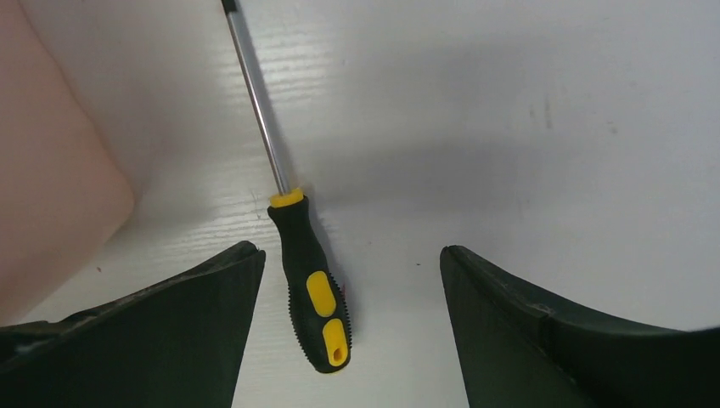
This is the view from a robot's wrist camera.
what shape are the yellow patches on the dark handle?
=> rounded oblongs
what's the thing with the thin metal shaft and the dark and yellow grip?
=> it's a screwdriver.
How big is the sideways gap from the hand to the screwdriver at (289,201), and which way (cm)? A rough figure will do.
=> Left 3 cm
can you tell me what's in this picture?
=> a screwdriver with a dark and yellow handle lies on a pale surface between two dark gripper fingers, with a smooth pinkish shape at the left edge.
